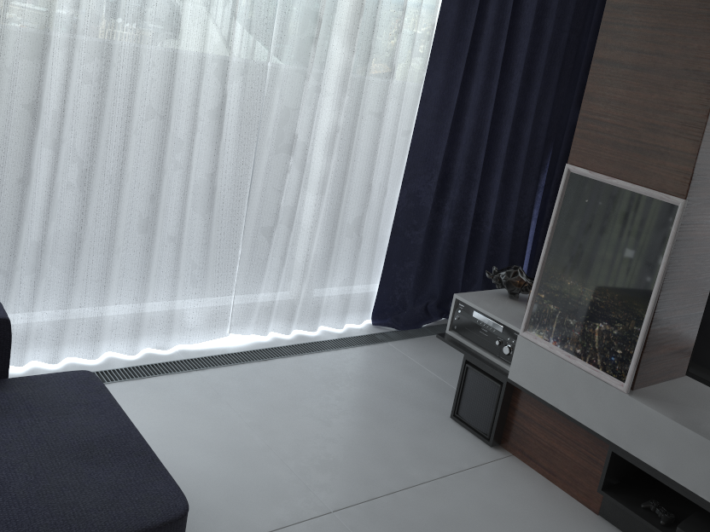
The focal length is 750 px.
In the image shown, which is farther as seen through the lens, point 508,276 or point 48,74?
point 508,276

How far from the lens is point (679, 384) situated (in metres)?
2.79

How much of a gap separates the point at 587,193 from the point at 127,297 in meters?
1.95

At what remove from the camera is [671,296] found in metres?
2.61

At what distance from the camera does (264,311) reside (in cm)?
373

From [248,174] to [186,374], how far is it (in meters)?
0.91

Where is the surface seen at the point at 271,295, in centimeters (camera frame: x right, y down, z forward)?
(-40, 14, 371)

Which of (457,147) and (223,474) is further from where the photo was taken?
(457,147)

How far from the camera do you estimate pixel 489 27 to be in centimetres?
393

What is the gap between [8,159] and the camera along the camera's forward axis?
2.81 m

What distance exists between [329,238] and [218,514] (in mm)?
1640

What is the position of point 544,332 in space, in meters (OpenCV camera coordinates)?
(0.73, 0.26, 2.91)

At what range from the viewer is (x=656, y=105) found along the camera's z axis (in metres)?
2.51

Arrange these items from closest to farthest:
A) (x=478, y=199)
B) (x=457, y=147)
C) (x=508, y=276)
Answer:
(x=508, y=276) < (x=457, y=147) < (x=478, y=199)

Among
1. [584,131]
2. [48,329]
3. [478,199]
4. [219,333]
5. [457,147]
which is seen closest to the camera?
[584,131]

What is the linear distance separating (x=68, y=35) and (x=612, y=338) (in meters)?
2.25

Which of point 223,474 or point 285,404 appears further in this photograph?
point 285,404

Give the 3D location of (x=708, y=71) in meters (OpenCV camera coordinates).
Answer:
(1.15, -0.63, 2.36)

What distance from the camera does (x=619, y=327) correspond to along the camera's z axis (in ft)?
8.71

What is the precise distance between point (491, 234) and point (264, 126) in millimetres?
1797

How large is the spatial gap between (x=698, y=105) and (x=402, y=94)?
5.43 ft

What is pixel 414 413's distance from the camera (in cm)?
332

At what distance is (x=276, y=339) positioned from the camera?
3798 mm
